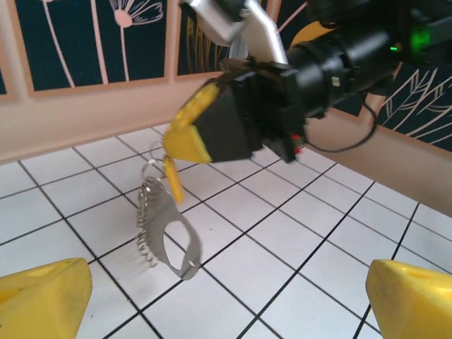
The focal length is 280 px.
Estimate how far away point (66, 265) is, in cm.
8.3
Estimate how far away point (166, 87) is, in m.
0.762
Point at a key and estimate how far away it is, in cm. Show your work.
Pixel: (174, 179)
Endpoints: (165, 155), (181, 201)
Apparent size = sqrt((181 - 165)^2 + (201 - 155)^2) = 49 px
Actual size ≈ 4.3 cm
Depth = focal length * actual size / apparent size = 280 * 4.3 / 49 = 24.6 cm
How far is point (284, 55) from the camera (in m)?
0.217
